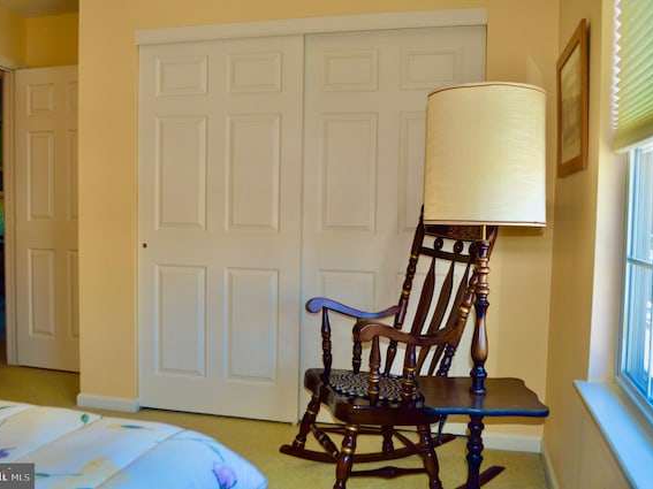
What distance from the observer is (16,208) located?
3.50 metres

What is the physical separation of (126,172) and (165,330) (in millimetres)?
885

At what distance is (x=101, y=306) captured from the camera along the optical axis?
9.20 ft

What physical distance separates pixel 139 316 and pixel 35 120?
1.72 metres

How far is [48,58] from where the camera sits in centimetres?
349

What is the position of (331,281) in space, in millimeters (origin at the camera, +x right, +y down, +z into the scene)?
(23, 185, 2541)

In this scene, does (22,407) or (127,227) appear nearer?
(22,407)

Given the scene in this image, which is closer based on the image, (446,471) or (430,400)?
(430,400)

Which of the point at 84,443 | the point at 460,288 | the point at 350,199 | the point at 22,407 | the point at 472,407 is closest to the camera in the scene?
the point at 84,443

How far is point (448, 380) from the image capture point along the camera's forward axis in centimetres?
172

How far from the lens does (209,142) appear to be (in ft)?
8.67

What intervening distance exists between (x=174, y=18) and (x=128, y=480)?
2.39m

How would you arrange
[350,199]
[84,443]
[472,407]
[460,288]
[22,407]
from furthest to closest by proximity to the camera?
[350,199], [460,288], [472,407], [22,407], [84,443]

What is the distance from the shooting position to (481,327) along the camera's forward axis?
63.0 inches

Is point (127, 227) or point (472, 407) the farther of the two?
point (127, 227)

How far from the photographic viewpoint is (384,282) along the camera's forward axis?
8.17ft

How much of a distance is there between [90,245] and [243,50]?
4.43 feet

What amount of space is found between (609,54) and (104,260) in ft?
8.24

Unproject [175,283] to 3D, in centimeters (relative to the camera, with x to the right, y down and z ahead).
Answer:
(-81, 21, 273)

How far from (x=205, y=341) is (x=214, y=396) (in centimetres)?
30

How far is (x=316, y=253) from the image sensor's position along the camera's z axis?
8.36ft

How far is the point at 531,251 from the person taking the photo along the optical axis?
7.59ft

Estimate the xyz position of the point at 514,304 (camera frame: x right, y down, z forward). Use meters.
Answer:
(0.87, 0.28, 2.34)
